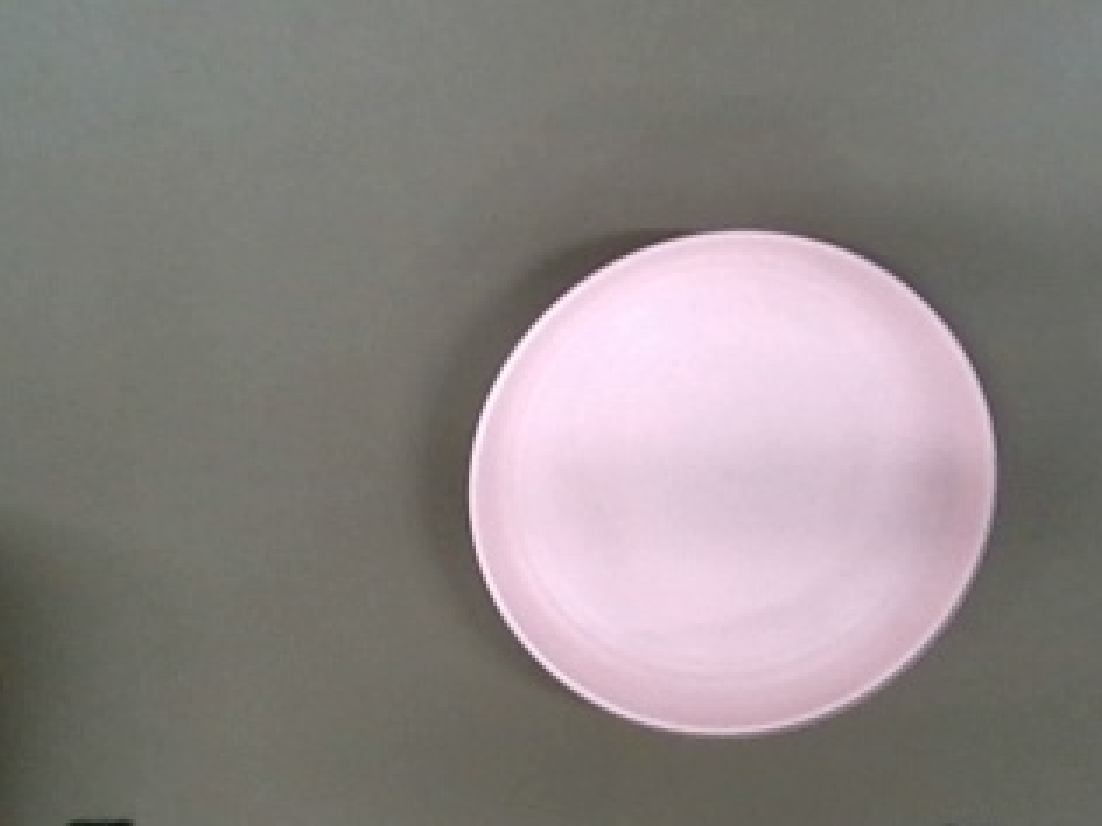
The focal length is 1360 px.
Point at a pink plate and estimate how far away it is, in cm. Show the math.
Location: (732, 453)
Edges: (548, 667), (916, 298)
Size in pixels = sqrt((916 - 548)^2 + (667 - 298)^2) = 521 px
Physical size: about 20.0 cm
Distance from the camera = focal length * physical size / size in pixels = 1360 * 20.0 / 521 = 52.2 cm
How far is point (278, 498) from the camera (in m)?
0.520
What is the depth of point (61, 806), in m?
0.539
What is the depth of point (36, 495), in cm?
50.9
